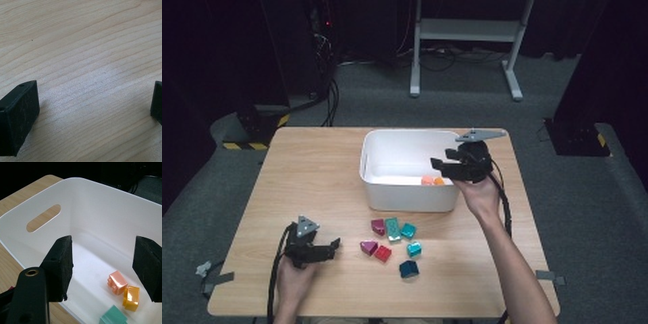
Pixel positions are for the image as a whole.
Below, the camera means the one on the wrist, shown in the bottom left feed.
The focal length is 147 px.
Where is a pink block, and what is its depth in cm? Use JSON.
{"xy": [117, 283], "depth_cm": 25.8}
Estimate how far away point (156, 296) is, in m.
0.077
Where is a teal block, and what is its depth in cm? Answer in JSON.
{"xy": [112, 316], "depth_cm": 22.4}
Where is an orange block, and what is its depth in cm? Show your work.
Location: (131, 297)
Edges: (129, 310), (132, 286)
Apparent span = √((132 - 129)² + (310 - 286)²) = 24 px
Actual span ≈ 4.2 cm
Distance from the camera = focal length · actual span / apparent span = 147 · 4.2 / 24 = 25.7 cm
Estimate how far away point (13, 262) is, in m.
0.348
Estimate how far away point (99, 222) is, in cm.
32.2
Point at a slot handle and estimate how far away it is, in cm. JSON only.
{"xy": [43, 217], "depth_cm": 44.5}
